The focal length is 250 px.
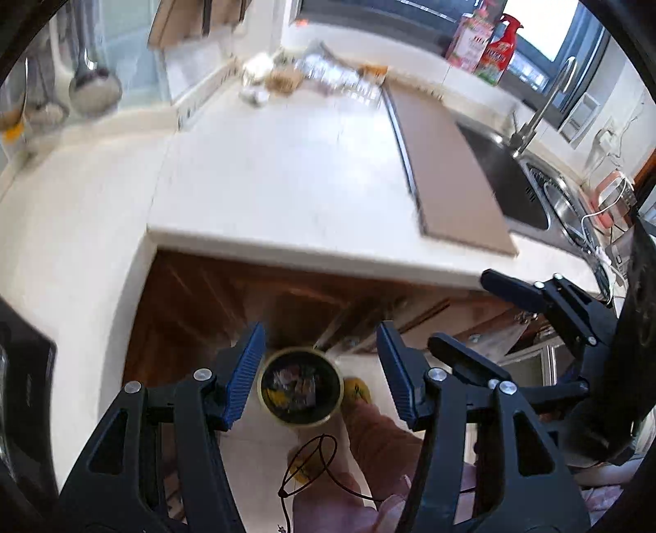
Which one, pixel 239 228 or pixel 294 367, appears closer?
pixel 239 228

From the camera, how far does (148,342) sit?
10.49 inches

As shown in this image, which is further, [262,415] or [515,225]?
[262,415]

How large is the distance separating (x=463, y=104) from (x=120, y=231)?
0.884 metres

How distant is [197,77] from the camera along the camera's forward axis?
327 millimetres

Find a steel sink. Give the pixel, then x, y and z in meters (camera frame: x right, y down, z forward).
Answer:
(533, 192), at (0.569, -0.175, 0.493)

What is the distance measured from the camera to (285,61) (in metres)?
0.508

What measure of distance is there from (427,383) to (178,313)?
0.409 meters

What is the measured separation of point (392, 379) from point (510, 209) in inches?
19.12

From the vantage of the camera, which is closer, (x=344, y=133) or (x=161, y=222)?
(x=161, y=222)

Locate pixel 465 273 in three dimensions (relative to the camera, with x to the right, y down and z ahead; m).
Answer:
(0.172, 0.020, 0.273)

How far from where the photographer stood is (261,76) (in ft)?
1.329

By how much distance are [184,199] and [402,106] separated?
1.537ft

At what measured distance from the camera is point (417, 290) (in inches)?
12.00

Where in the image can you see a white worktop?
(286, 172)

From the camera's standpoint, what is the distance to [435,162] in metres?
0.363

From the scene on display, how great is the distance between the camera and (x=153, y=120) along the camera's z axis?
0.296 metres

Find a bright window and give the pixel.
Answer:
(545, 20)

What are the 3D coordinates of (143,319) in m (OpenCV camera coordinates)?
(-0.229, 0.079, 0.252)

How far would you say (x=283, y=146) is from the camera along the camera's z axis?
1.053ft
